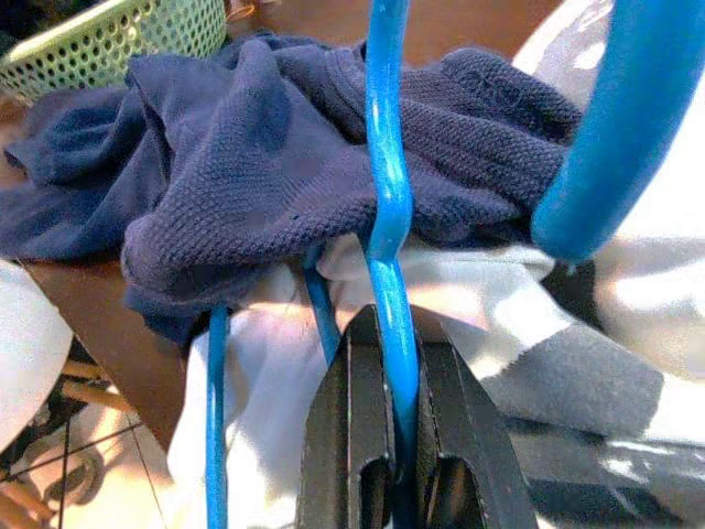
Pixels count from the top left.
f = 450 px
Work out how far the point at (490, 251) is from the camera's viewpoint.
Approx. 12.2 centimeters
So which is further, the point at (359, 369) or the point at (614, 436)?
The point at (614, 436)
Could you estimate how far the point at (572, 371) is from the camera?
Approx. 10.6 centimeters
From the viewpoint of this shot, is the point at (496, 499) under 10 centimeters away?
Yes
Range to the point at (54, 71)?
Approx. 32.5 centimeters
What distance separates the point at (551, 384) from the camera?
Approx. 10.7 centimeters
